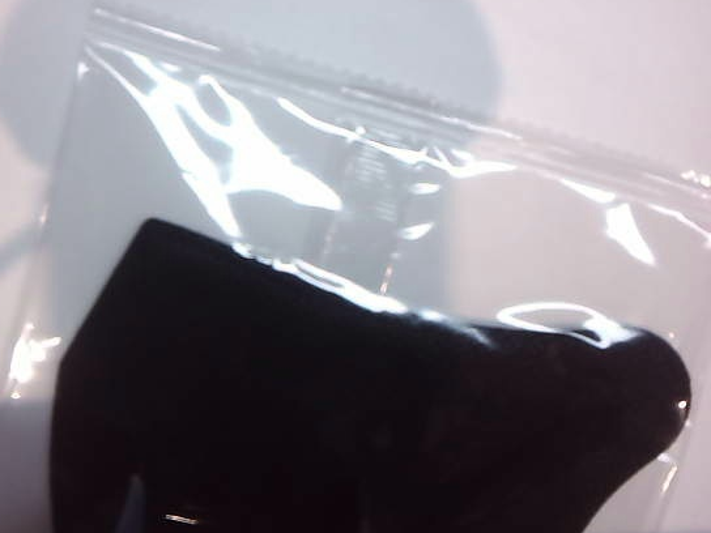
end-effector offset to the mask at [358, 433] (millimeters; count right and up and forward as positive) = 19, 5, 8
